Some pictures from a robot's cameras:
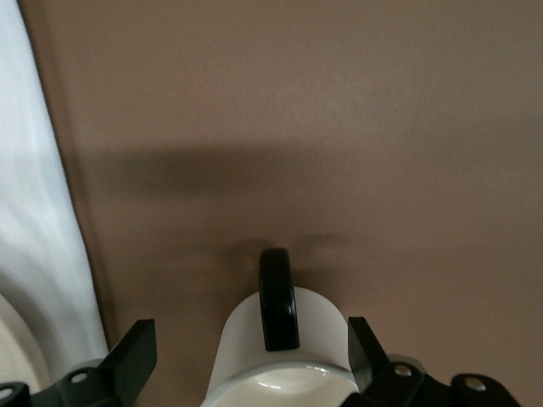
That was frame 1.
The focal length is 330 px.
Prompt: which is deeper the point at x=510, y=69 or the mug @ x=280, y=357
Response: The point at x=510, y=69 is deeper.

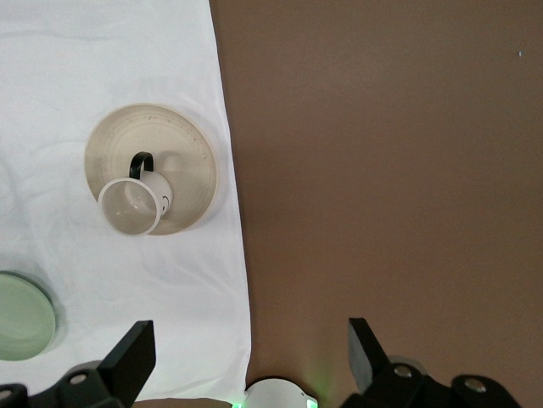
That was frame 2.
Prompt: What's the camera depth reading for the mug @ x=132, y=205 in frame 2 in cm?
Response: 58.5 centimeters or so.

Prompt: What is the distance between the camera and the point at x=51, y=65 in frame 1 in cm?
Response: Around 19.6 centimeters.

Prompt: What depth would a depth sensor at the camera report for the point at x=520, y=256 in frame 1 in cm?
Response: I'd estimate 22.4 centimeters.

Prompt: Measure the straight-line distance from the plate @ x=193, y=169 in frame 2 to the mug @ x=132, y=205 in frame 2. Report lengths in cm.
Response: About 12.9 centimeters.

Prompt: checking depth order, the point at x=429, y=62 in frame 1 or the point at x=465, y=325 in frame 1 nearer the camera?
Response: Should be the point at x=429, y=62 in frame 1.

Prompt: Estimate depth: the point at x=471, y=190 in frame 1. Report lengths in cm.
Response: It's about 21.5 centimeters away.

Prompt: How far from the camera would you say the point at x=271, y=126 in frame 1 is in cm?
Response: Roughly 20.5 centimeters.

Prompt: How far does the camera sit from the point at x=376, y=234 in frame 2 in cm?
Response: I'd estimate 60.5 centimeters.

